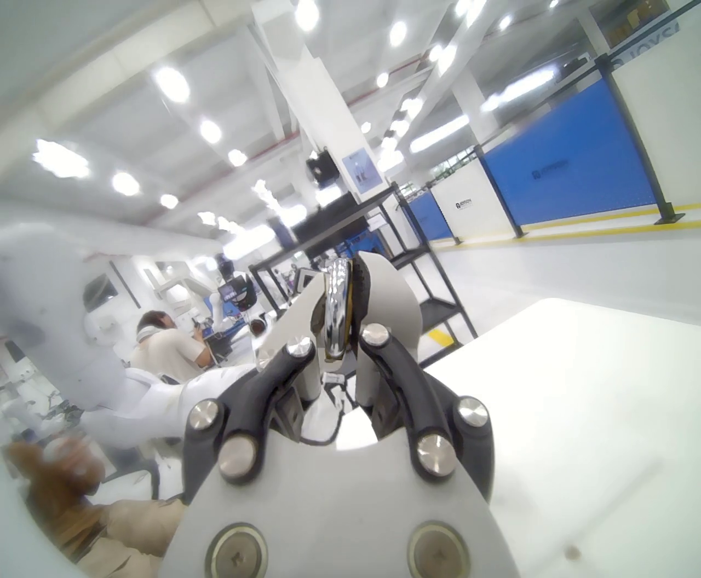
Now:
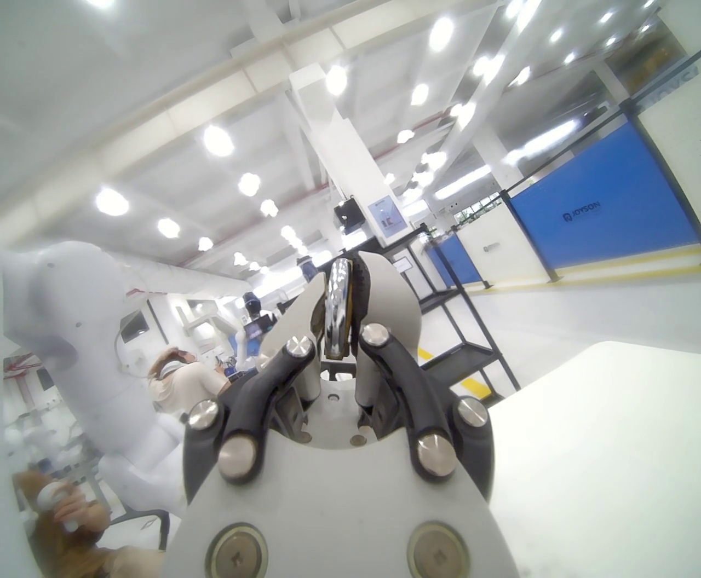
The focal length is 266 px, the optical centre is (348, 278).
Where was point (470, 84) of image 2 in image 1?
[451, 24]
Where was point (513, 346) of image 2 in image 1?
[475, 299]
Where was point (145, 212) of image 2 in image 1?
[99, 167]
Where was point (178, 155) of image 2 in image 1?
[128, 101]
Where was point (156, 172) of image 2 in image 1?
[106, 121]
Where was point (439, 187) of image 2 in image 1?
[416, 137]
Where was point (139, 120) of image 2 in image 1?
[82, 62]
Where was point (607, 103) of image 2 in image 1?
[588, 54]
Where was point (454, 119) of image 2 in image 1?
[434, 63]
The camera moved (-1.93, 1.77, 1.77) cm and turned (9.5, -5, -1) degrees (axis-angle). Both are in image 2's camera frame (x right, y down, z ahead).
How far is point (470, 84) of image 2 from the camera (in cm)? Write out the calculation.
In image 1: (451, 24)
Lens distortion: too large to triangulate
Estimated depth ≈ 490.2 cm
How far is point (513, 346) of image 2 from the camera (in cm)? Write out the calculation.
In image 1: (475, 299)
Lens distortion: small
Without the rotation = (475, 299) rotated by (-9.5, 5, 1) degrees = (508, 349)
Parallax in x = 508 - 513 = -5 px, too small to triangulate
Estimated depth ≈ 207.1 cm
